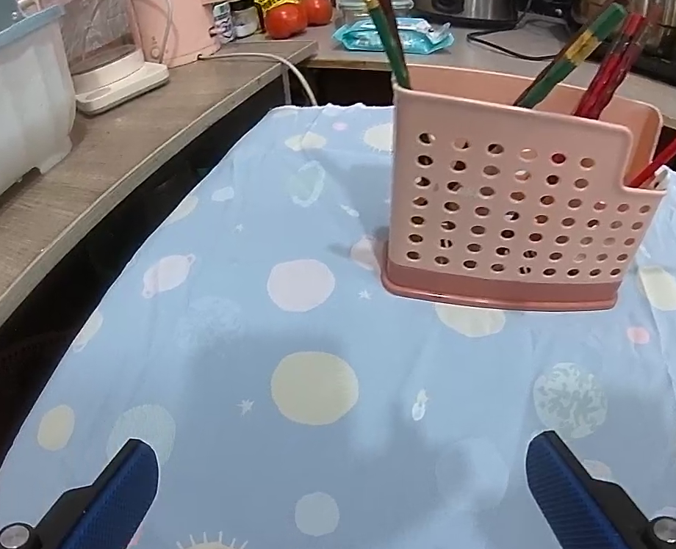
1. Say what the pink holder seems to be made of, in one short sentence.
It seems to be made of plastic.
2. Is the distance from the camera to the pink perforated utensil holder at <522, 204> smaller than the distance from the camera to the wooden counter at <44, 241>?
Yes
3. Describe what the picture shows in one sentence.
A pink holder with holes in its side holds green and red sticks on a light blue patterned cloth, with cluttered counters behind and to the left and two gripper fingers in the foreground.
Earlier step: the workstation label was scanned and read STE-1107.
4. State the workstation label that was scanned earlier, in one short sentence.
The scanned workstation label was STE-1107.
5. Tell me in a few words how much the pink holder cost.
Can't tell from the photo.
